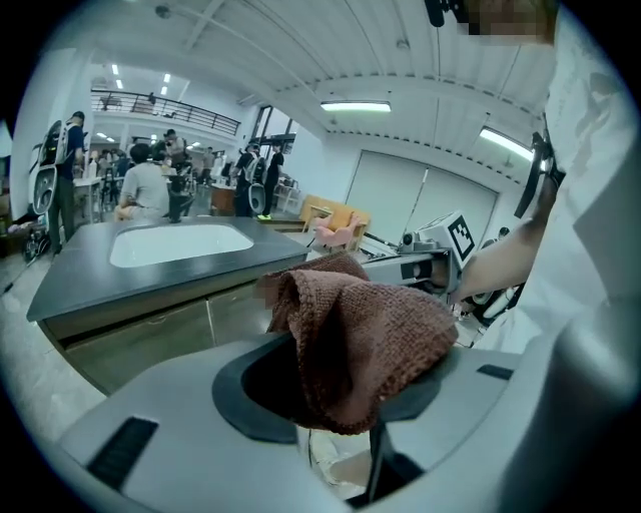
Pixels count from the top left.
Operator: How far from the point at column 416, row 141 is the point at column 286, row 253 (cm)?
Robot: Looks like 398.2 centimeters.
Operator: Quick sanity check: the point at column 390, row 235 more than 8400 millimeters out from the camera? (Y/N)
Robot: N
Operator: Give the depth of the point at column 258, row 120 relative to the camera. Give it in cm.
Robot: 440.6 centimeters from the camera.
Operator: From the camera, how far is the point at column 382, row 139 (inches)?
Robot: 121.1 inches, roughly.
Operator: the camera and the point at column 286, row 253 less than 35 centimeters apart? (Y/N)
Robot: N
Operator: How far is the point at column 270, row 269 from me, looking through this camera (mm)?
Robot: I'd say 469 millimeters.
